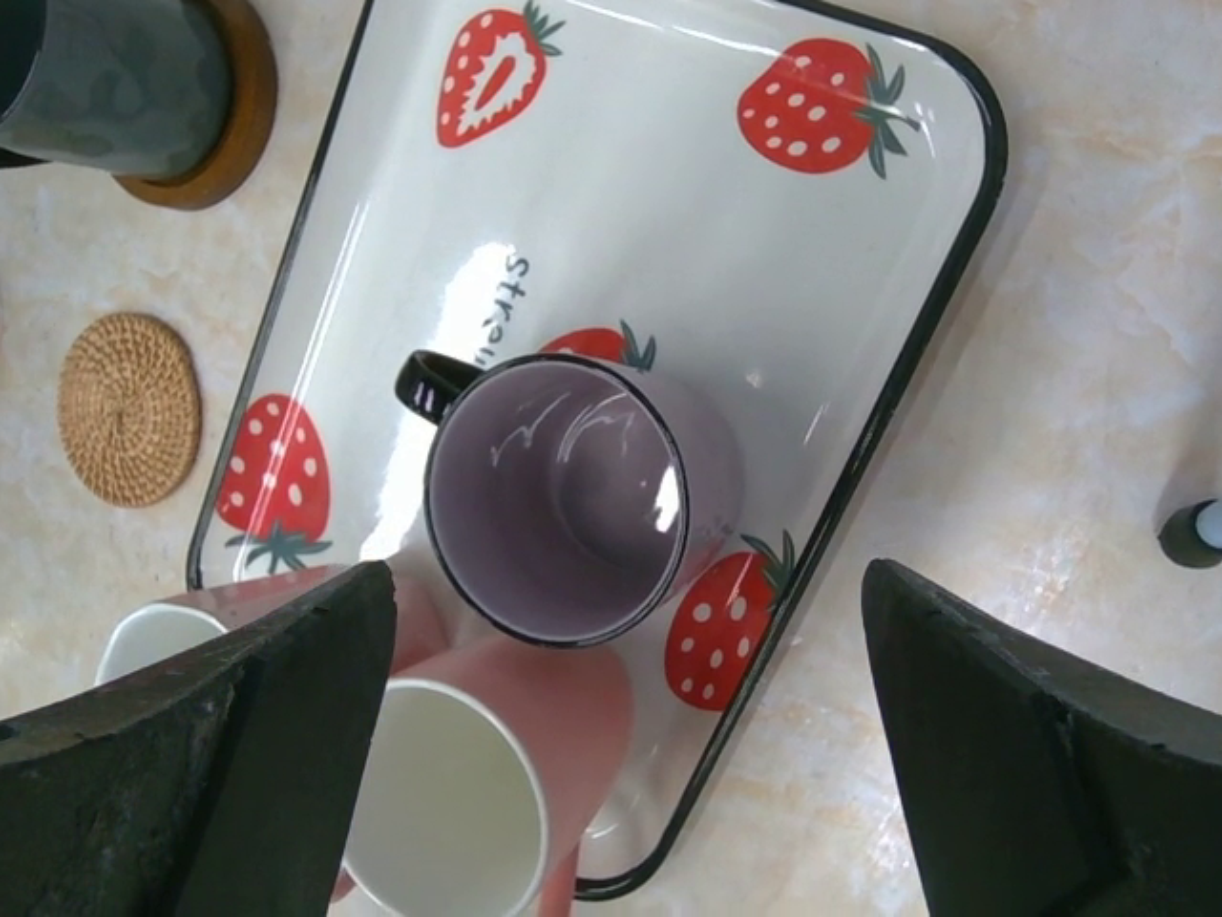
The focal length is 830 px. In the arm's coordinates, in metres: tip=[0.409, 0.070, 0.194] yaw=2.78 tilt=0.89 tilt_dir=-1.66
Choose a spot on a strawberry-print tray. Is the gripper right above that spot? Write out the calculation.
Strawberry-print tray: pixel (669, 186)
Going straight down, the gripper lands at: (781, 509)
Offset right in the image ≈ -0.043 m
Offset up in the image ≈ 0.124 m
Image right, in the arm's axes = (cos(yaw), sin(yaw)) = (cos(2.78), sin(2.78)) = (-0.935, 0.354)
Image up, in the arm's axes = (-sin(yaw), cos(yaw)) = (-0.354, -0.935)
Move = offset right × image right + offset up × image up = -0.043 × (-0.935, 0.354) + 0.124 × (-0.354, -0.935) = (-0.004, -0.131) m
New position = tip + move = (0.409, 0.070) + (-0.004, -0.131) = (0.405, -0.061) m
Distance to move = √((-0.004)² + (-0.131)²) = 0.131 m
Lined up (within 0.02 m)? 0.131 ≥ 0.02, so no
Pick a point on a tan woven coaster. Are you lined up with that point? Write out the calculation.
Tan woven coaster: pixel (128, 390)
Going straight down, the gripper lands at: (781, 509)
Offset right in the image ≈ -0.334 m
Offset up in the image ≈ 0.051 m
Image right, in the arm's axes = (cos(yaw), sin(yaw)) = (cos(2.78), sin(2.78)) = (-0.935, 0.354)
Image up, in the arm's axes = (-sin(yaw), cos(yaw)) = (-0.354, -0.935)
Move = offset right × image right + offset up × image up = -0.334 × (-0.935, 0.354) + 0.051 × (-0.354, -0.935) = (0.294, -0.166) m
New position = tip + move = (0.409, 0.070) + (0.294, -0.166) = (0.703, -0.096) m
Distance to move = √(0.294² + (-0.166)²) = 0.338 m
Lined up (within 0.02 m)? 0.338 ≥ 0.02, so no
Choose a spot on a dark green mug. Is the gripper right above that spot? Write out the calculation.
Dark green mug: pixel (50, 81)
Going straight down, the gripper lands at: (781, 509)
Offset right in the image ≈ -0.261 m
Offset up in the image ≈ 0.160 m
Image right, in the arm's axes = (cos(yaw), sin(yaw)) = (cos(2.78), sin(2.78)) = (-0.935, 0.354)
Image up, in the arm's axes = (-sin(yaw), cos(yaw)) = (-0.354, -0.935)
Move = offset right × image right + offset up × image up = -0.261 × (-0.935, 0.354) + 0.160 × (-0.354, -0.935) = (0.187, -0.242) m
New position = tip + move = (0.409, 0.070) + (0.187, -0.242) = (0.596, -0.172) m
Distance to move = √(0.187² + (-0.242)²) = 0.306 m
Lined up (within 0.02 m)? 0.306 ≥ 0.02, so no
